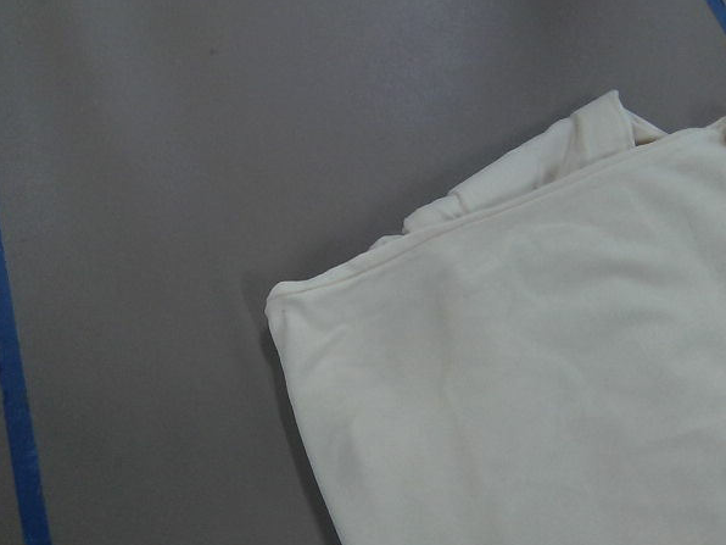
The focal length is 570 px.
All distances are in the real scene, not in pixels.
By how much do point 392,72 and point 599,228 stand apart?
130 millimetres

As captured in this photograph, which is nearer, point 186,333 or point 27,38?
point 186,333

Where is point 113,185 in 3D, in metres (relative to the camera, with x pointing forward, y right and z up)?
(0.268, -0.118, 0.041)

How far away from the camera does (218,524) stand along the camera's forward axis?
22.8 centimetres

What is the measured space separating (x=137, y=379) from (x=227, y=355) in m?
0.039

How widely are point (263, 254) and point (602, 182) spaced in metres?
0.169

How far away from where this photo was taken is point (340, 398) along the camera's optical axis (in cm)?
24.4

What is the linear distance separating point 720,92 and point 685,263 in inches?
4.10

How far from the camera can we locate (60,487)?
22.9 cm

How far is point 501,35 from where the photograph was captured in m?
0.304

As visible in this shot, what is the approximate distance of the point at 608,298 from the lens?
263mm

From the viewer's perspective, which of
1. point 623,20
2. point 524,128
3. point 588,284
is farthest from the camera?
point 623,20

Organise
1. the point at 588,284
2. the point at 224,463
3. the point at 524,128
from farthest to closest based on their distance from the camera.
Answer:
the point at 524,128 → the point at 588,284 → the point at 224,463

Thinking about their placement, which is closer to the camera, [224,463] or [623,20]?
[224,463]

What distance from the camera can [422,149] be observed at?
282 millimetres

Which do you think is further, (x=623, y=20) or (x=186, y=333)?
(x=623, y=20)

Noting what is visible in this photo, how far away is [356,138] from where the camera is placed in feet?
0.926

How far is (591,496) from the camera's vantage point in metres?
0.237

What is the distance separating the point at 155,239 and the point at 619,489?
0.231 meters

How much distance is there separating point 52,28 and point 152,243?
0.132 meters

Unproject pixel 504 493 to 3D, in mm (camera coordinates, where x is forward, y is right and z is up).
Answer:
(236, 59, -92)

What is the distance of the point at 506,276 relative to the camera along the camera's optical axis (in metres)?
0.261

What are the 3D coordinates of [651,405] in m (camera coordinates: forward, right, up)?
(0.249, 0.127, -0.059)
